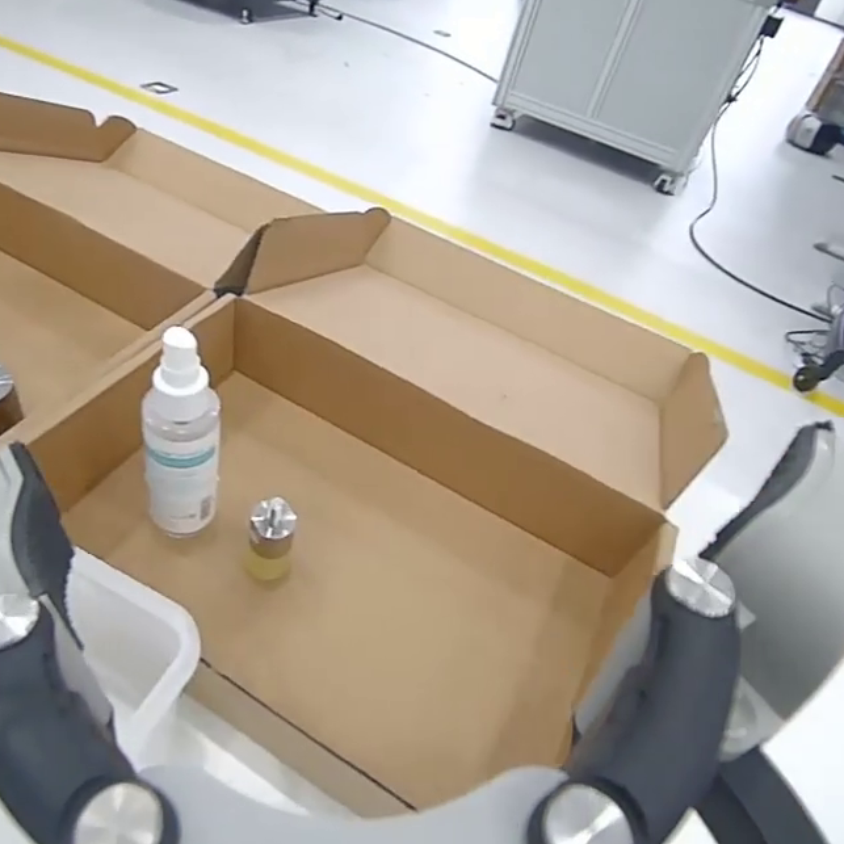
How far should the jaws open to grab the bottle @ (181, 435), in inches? 1.5 inches
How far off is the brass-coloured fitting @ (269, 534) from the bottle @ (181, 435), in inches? 2.8 inches
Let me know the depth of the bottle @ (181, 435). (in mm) 318 millimeters
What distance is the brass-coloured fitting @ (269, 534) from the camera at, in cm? 33.8 centimeters
